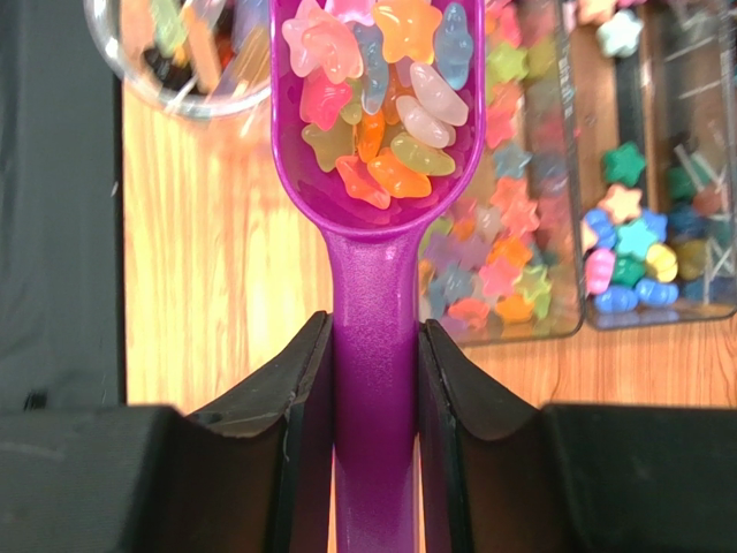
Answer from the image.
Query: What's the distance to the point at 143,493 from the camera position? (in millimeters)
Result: 35 mm.
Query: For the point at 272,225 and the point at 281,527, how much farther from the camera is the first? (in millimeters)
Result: 220 mm.
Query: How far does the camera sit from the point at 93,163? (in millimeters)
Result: 281 mm.
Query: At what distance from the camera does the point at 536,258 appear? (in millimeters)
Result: 271 mm.
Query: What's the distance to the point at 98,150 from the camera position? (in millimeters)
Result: 281 mm.
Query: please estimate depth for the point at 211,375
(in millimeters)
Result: 288 mm.
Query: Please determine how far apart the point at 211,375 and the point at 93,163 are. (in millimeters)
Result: 137 mm.
